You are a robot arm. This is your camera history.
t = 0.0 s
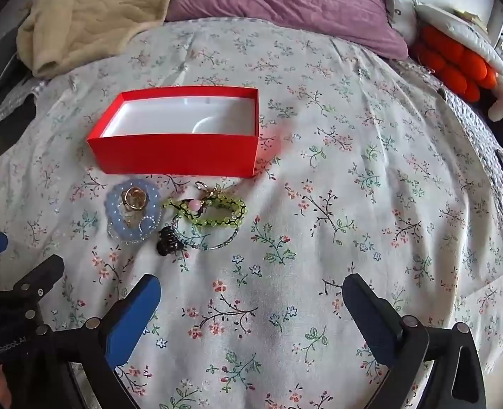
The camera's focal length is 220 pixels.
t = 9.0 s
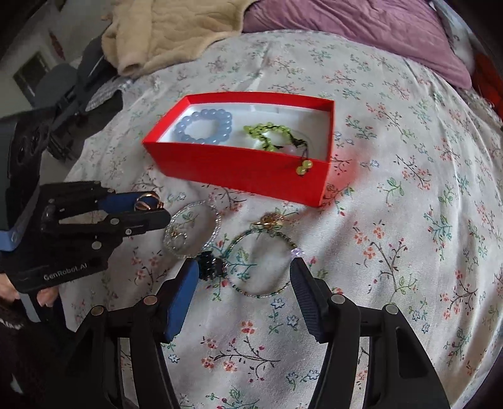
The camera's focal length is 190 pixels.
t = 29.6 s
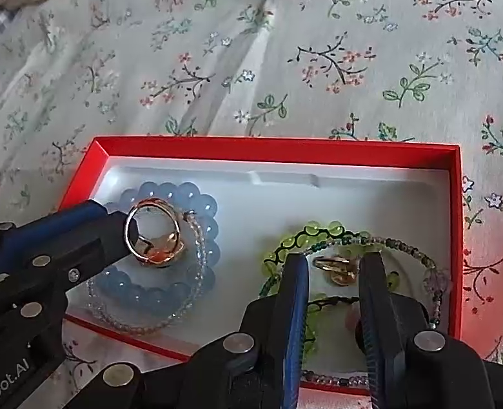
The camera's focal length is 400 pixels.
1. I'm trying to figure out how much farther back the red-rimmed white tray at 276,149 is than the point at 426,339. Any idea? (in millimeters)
The red-rimmed white tray at 276,149 is 91 millimeters farther back.
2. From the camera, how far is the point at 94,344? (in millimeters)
I'd estimate 202 millimeters.
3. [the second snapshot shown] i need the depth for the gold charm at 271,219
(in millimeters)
It's 169 millimeters away.
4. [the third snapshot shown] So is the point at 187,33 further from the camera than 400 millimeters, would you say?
Nope
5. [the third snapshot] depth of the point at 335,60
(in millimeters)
That's 241 millimeters.
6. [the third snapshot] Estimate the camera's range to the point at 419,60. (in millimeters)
I'd estimate 219 millimeters.
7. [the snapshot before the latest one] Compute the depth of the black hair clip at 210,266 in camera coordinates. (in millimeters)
146 millimeters.
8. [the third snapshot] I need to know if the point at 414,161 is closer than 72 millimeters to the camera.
Nope
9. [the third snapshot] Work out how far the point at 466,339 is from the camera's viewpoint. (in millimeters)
Roughly 143 millimeters.
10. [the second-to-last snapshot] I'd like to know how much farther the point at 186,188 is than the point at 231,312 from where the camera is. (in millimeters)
Around 70 millimeters deeper.
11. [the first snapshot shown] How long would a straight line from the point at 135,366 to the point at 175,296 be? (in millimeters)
Just about 76 millimeters.
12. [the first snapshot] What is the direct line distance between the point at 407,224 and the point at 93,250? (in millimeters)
Roughly 343 millimeters.
